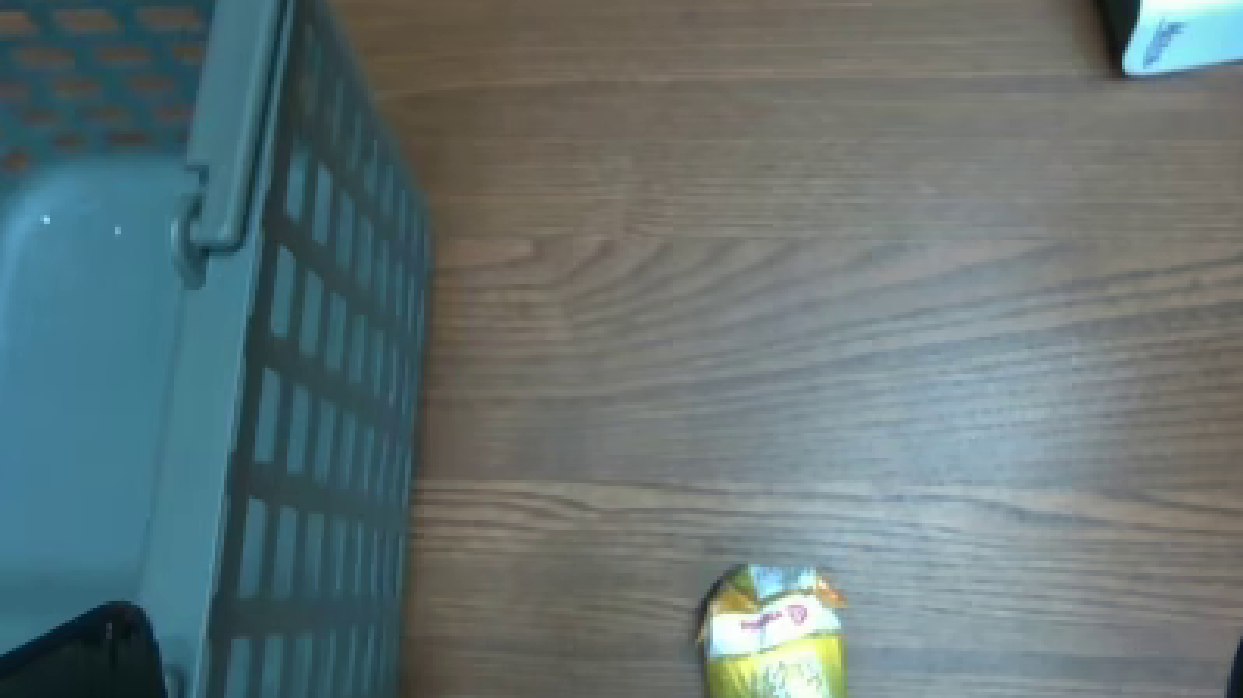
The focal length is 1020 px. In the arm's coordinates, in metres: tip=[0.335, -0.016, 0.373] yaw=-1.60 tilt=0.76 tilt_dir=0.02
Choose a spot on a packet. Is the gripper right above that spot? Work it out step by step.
Packet: pixel (774, 655)
Spot straight below the gripper: (716, 630)
Offset right in the picture ~ 0.023 m
Offset up in the picture ~ -0.010 m
Picture right, in the arm's axes = (cos(yaw), sin(yaw)) = (cos(-1.60), sin(-1.60)) = (-0.029, -1.000)
Picture up, in the arm's axes = (-sin(yaw), cos(yaw)) = (1.000, -0.029)
Move = offset right * picture right + offset up * picture up = 0.023 * (-0.029, -1.000) + (-0.010) * (1.000, -0.029) = (-0.011, -0.023) m
Target = tip + move = (0.335, -0.016) + (-0.011, -0.023) = (0.324, -0.039) m
Length of the move = sqrt((-0.011)**2 + (-0.023)**2) = 0.025 m
Lined up (within 0.02 m)? 0.025 >= 0.02, so no
